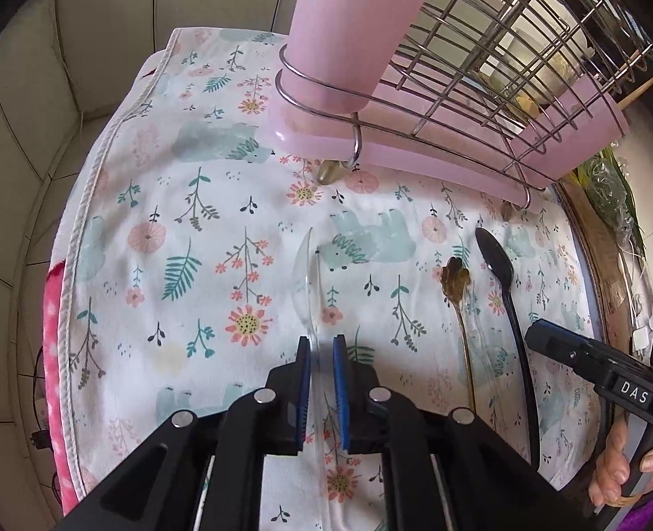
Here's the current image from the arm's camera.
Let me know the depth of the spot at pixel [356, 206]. About 16.7 cm
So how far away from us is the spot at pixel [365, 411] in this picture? About 7.5 cm
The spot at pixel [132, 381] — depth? About 9.3 cm
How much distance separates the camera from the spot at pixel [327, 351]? About 12.8 cm
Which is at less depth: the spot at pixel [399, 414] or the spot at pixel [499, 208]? The spot at pixel [399, 414]
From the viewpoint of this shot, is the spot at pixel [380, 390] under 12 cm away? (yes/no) Yes
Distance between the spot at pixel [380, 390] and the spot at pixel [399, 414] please About 1.2 cm
